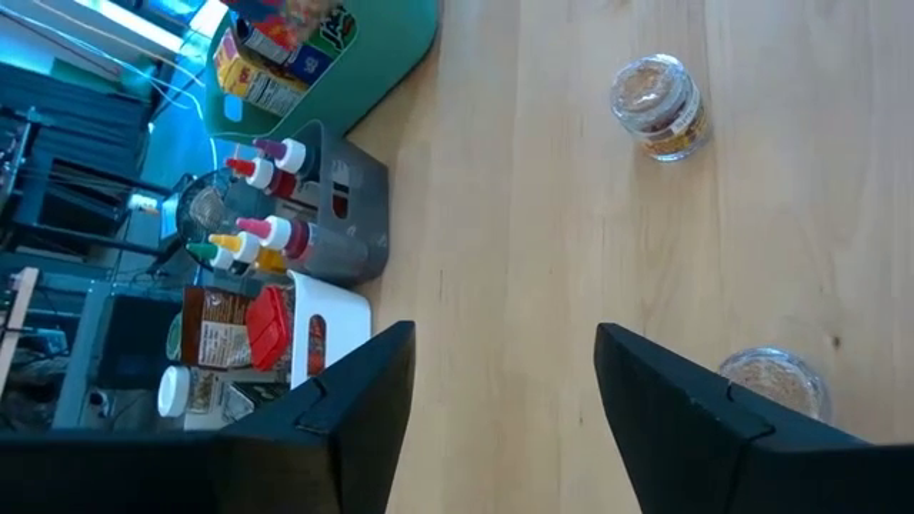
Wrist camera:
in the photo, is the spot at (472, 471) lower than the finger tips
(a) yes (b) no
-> a
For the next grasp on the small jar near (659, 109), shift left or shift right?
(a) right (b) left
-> a
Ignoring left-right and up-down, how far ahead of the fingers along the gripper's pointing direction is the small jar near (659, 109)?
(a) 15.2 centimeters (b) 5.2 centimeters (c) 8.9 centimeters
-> a
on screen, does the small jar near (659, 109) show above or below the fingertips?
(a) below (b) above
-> b
